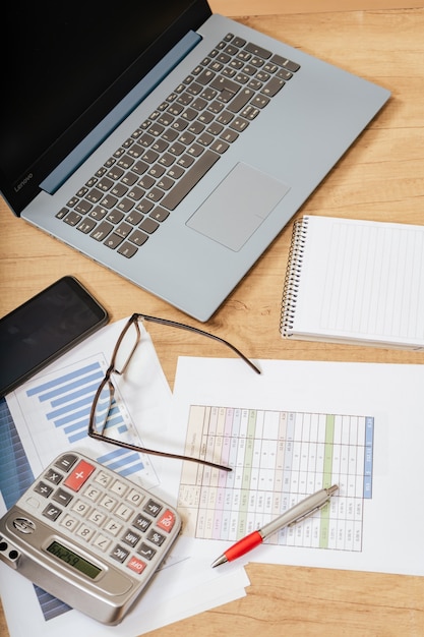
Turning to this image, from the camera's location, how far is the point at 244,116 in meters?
0.94

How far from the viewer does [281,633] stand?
2.39 feet

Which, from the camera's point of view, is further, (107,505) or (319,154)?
(319,154)

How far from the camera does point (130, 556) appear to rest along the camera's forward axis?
746 millimetres

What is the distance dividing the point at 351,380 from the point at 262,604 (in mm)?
245

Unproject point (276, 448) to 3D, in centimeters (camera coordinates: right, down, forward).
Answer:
(7, 14, 80)

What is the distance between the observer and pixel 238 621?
74 cm

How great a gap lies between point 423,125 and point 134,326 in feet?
1.42

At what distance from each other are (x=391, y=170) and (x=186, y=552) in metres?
0.50

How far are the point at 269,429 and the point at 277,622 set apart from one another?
0.19 meters

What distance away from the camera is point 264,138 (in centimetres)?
93

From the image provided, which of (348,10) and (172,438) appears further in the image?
(348,10)

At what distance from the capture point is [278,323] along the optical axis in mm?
857

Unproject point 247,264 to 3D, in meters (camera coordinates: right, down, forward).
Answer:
(0.04, -0.06, 0.86)

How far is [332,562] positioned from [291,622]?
0.23 ft

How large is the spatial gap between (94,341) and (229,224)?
0.67 ft

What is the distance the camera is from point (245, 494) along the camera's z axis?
0.78 metres

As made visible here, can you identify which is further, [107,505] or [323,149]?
[323,149]

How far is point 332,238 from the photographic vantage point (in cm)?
88

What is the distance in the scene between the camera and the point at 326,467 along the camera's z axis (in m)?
0.79

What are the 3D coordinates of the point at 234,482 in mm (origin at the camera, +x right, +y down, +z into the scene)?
(23, 169, 791)
